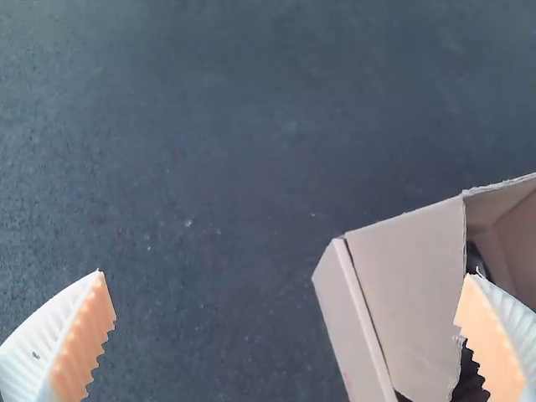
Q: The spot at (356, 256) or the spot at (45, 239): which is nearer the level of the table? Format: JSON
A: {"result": "spot at (45, 239)"}
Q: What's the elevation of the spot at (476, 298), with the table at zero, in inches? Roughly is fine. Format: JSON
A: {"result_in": 8}
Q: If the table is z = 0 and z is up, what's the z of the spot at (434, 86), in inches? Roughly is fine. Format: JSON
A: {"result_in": 0}
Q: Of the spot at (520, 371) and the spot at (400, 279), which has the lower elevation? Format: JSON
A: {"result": "spot at (400, 279)"}
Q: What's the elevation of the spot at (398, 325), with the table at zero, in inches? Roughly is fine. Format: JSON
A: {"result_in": 4}
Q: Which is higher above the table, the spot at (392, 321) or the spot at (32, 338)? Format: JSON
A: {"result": "spot at (32, 338)"}
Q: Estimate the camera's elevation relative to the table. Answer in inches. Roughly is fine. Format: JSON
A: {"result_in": 13}
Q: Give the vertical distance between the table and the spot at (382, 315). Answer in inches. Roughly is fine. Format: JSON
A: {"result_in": 4}
